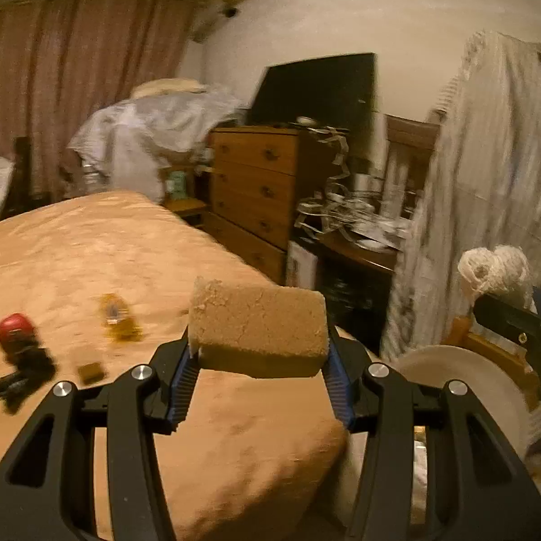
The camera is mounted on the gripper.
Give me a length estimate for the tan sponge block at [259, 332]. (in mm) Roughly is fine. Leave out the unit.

50

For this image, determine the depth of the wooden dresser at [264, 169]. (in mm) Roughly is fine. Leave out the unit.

1440

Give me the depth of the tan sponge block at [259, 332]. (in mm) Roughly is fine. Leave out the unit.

93

